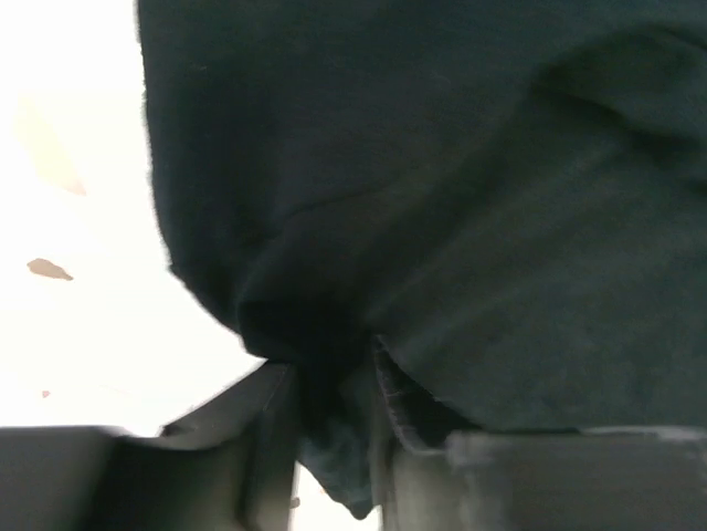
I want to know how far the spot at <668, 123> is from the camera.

124 mm

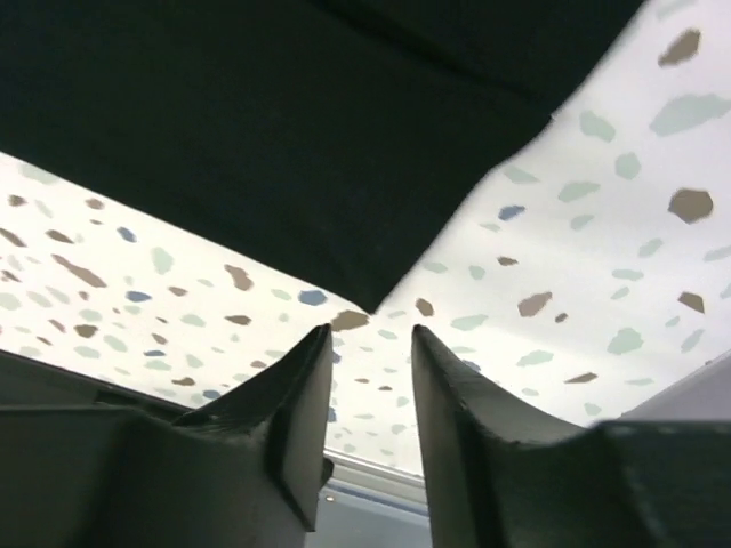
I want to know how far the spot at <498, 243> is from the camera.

207 mm

